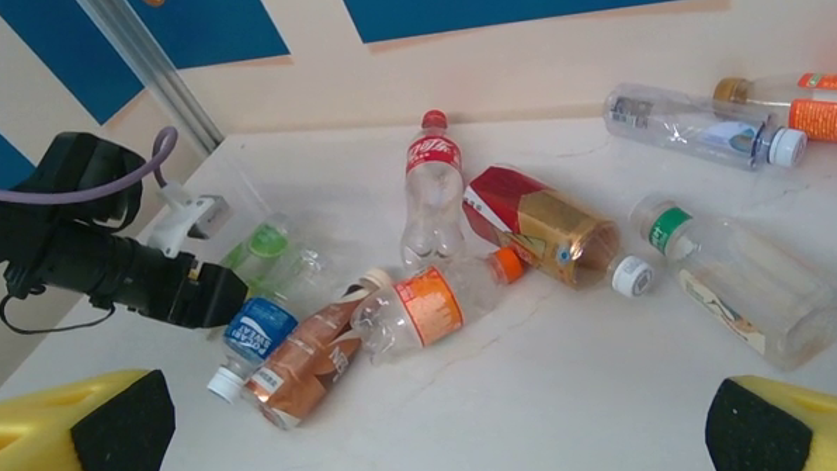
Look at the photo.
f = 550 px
Suppose you drive the end effector forward by 70 centimeters. Would you still come up short of the lime-green label near (666,224)? Reply YES or NO. NO
How far to the left or right of where the gripper is pointing is the lime-green label near (666,224)? Right by 18.3 centimeters
